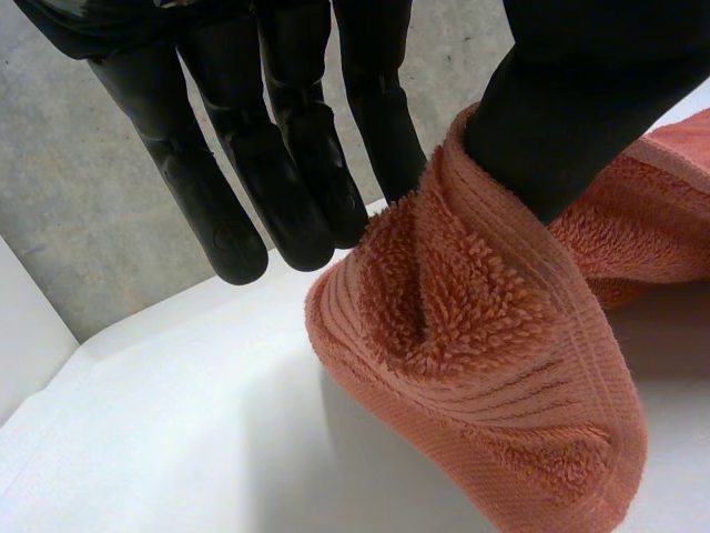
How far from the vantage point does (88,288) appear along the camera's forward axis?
2.001 ft

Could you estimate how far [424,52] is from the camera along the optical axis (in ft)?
2.102

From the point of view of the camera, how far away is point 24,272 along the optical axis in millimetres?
568

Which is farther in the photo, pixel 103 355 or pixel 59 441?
pixel 103 355

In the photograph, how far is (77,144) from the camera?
0.562 m

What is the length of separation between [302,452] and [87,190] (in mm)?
532

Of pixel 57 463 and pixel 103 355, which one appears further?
pixel 103 355

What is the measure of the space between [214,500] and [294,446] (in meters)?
0.044

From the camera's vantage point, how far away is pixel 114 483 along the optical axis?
0.251 meters

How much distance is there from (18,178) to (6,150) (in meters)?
0.035

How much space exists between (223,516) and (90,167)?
538 millimetres

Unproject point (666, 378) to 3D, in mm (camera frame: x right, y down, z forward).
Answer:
(124, 43, 173)

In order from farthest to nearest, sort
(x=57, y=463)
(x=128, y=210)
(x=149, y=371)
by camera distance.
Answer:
1. (x=128, y=210)
2. (x=149, y=371)
3. (x=57, y=463)

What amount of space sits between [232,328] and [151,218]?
0.292 metres

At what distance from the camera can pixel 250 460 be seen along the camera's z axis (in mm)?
224

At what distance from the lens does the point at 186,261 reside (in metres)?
0.634

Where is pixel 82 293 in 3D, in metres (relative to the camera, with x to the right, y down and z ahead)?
(-0.386, 0.033, 0.610)

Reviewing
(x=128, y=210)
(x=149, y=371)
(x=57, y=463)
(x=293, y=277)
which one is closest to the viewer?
(x=57, y=463)

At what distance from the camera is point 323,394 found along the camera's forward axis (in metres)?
0.249

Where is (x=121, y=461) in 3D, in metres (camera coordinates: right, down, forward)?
(-0.147, 0.120, 0.271)

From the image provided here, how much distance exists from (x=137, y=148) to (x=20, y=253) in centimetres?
20.9

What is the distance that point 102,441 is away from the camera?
0.305 metres
